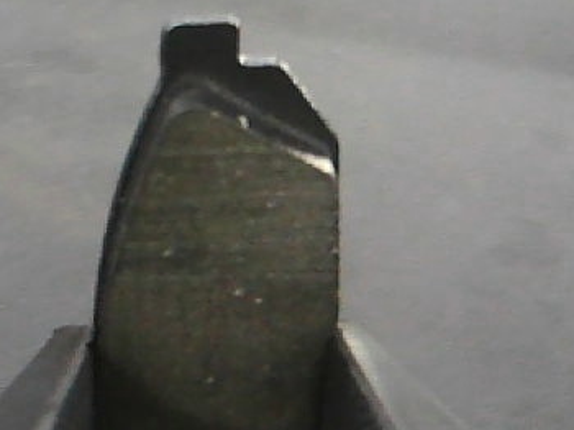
Does the point at (x=391, y=54) or the point at (x=168, y=89) sit farther from the camera? Tell me briefly.
The point at (x=391, y=54) is farther.
From where this photo was taken, how far away is the point at (x=220, y=82), in m? Round it. Tell me briefly.
Looks like 0.12m.
How much distance lies between the point at (x=64, y=182) and the point at (x=363, y=232), point to point, in m? Round it. Tell me briefly.
I get 0.22m.
The point at (x=363, y=232) and the point at (x=48, y=104): how much farther off is the second one, in m? Round it. Tell me briefly.
Roughly 0.09m farther from the camera.
whats closer to the camera the point at (x=33, y=383) or the point at (x=64, y=182)
Tell me briefly.
The point at (x=33, y=383) sits closer.
